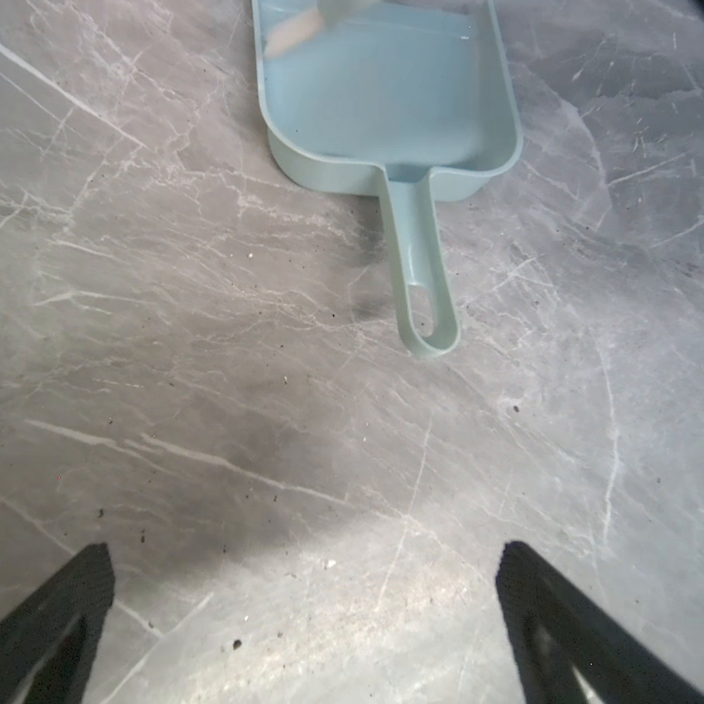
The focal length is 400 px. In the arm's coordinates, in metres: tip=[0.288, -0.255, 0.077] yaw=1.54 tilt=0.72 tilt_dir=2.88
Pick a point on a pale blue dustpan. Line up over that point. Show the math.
Pale blue dustpan: pixel (387, 101)
Going straight down, the gripper lands at: (269, 516)
Offset right in the picture ≈ 0.056 m
Offset up in the picture ≈ 0.182 m
Picture right, in the arm's axes = (cos(yaw), sin(yaw)) = (cos(1.54), sin(1.54)) = (0.031, 1.000)
Picture up, in the arm's axes = (-sin(yaw), cos(yaw)) = (-1.000, 0.031)
Move = offset right · picture right + offset up · picture up = 0.056 · (0.031, 1.000) + 0.182 · (-1.000, 0.031) = (-0.180, 0.062) m
Target = tip + move = (0.288, -0.255) + (-0.180, 0.062) = (0.108, -0.193) m
Distance to move = √((-0.180)² + 0.062²) = 0.190 m
Lined up before moving (within 0.02 m)? 0.190 ≥ 0.02, so no
